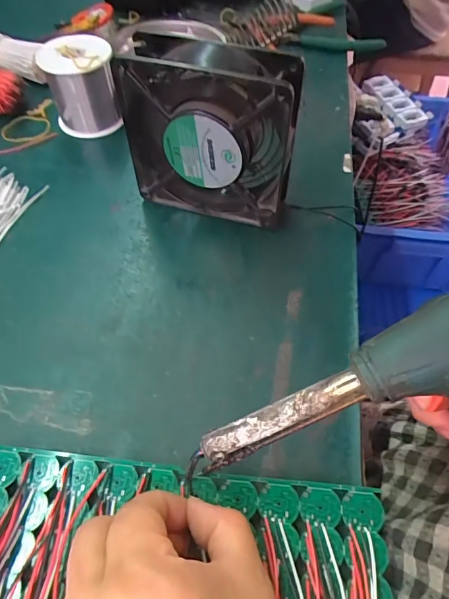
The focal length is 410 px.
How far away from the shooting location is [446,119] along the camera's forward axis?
1040 mm

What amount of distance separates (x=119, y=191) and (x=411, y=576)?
33.7cm

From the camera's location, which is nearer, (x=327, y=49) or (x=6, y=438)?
(x=6, y=438)

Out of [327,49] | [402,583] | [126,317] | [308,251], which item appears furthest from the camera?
[327,49]

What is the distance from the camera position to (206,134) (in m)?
0.284

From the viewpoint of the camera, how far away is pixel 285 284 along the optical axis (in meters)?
0.307

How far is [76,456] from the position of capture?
23.0 centimetres

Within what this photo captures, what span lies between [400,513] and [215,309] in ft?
0.561

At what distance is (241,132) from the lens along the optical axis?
282 millimetres

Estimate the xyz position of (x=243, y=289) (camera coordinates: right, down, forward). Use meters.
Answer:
(0.014, -0.008, 0.307)

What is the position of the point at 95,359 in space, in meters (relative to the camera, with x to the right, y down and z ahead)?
(-0.085, 0.039, 0.273)

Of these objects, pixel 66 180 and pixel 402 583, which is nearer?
pixel 402 583

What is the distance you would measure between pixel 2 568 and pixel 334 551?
0.161m

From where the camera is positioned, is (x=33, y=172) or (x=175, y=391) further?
(x=33, y=172)

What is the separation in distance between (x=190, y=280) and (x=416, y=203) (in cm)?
68.6

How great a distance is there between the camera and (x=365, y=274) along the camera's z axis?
912 millimetres

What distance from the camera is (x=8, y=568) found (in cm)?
20.1

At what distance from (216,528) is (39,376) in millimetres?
151

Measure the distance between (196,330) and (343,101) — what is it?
0.318 m

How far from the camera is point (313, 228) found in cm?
33.5

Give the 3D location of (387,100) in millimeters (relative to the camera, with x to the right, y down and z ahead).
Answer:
(379, -463, 965)

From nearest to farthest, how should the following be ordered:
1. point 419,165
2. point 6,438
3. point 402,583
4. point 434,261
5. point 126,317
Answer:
1. point 402,583
2. point 6,438
3. point 126,317
4. point 434,261
5. point 419,165

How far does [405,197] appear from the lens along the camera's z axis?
830 millimetres
